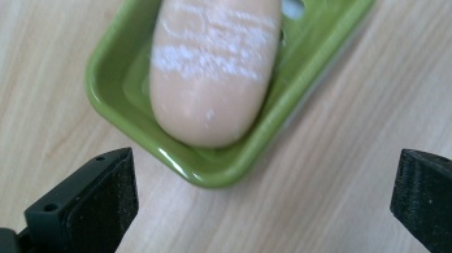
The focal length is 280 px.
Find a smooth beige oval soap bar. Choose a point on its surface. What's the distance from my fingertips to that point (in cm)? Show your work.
Where the fingertips would meet: at (259, 174), depth ≈ 11.4 cm
Smooth beige oval soap bar: at (217, 35), depth ≈ 12.2 cm
Ahead = object depth − fingertip depth = 12.2 − 11.4 = 0.8 cm
Right of the fingertips ≈ -1.7 cm
Down from the fingertips ≈ -6.0 cm
Straight-line distance = √(ahead² + right² + down²) = √(0.8² + (-1.7)² + (-6.0)²) = 6.3 cm
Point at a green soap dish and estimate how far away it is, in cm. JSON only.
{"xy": [205, 171], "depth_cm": 12.7}
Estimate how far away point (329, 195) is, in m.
0.160
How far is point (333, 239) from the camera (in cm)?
16.2
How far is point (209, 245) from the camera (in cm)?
17.3
